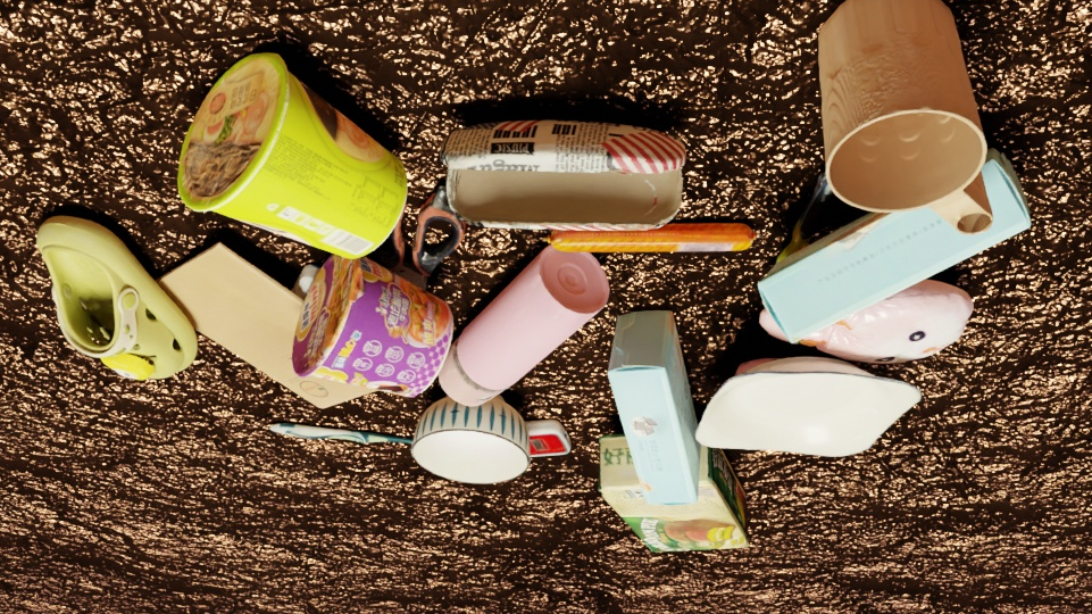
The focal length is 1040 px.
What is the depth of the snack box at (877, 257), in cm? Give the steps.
Opposite edges: (765, 311), (1019, 185)
Actual span parallel to the image plane ≈ 19.3 cm
Apparent span = √((1019 − 765)² + (311 − 185)²) = 284 px
Depth = focal length × actual span ÷ apparent span = 1040 × 19.3 ÷ 284 = 70.7 cm
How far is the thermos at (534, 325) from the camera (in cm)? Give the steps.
Opposite edges: (452, 399), (594, 257)
Actual span parallel to the image plane ≈ 17.1 cm
Apparent span = √((594 − 452)² + (399 − 257)²) = 201 px
Depth = focal length × actual span ÷ apparent span = 1040 × 17.1 ÷ 201 = 88.5 cm
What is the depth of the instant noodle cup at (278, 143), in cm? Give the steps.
Opposite edges: (187, 132), (406, 200)
Actual span parallel to the image plane ≈ 15.4 cm
Apparent span = √((406 − 187)² + (200 − 132)²) = 229 px
Depth = focal length × actual span ÷ apparent span = 1040 × 15.4 ÷ 229 = 69.9 cm
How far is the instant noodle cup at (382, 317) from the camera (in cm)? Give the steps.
Opposite edges: (300, 311), (452, 340)
Actual span parallel to the image plane ≈ 12.3 cm
Apparent span = √((452 − 300)² + (340 − 311)²) = 155 px
Depth = focal length × actual span ÷ apparent span = 1040 × 12.3 ÷ 155 = 82.5 cm
